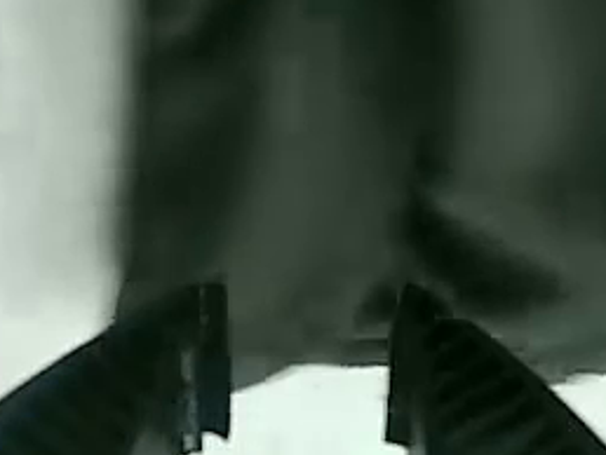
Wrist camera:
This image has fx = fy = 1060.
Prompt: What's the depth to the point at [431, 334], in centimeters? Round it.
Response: Around 13 centimeters

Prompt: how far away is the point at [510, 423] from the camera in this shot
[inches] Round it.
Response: Around 4 inches

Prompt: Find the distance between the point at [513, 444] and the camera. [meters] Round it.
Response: Around 0.10 meters

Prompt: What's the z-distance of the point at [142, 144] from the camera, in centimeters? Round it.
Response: Around 18 centimeters

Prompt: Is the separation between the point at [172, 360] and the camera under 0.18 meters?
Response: Yes

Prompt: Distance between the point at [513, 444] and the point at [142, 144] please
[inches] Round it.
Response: Around 4 inches

